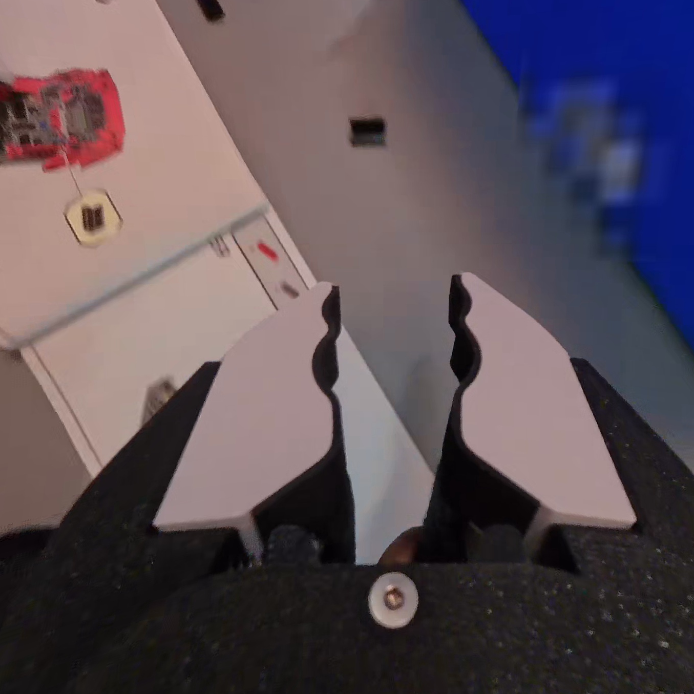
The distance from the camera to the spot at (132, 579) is 63 mm.
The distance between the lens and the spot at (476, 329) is 98 mm.
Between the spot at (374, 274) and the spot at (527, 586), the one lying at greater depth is the spot at (374, 274).
